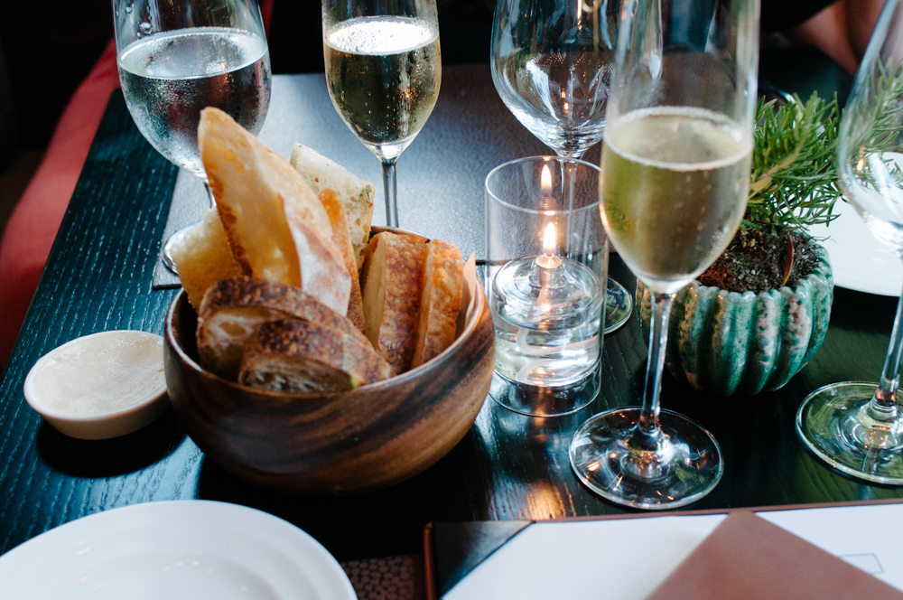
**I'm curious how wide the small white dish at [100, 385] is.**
About 0.071 metres

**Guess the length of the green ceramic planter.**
About 0.084 metres

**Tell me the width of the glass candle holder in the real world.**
About 0.064 metres

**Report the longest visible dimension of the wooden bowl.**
About 0.133 metres

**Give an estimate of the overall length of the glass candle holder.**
About 0.140 metres

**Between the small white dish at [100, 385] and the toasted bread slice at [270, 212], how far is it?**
About 0.154 metres

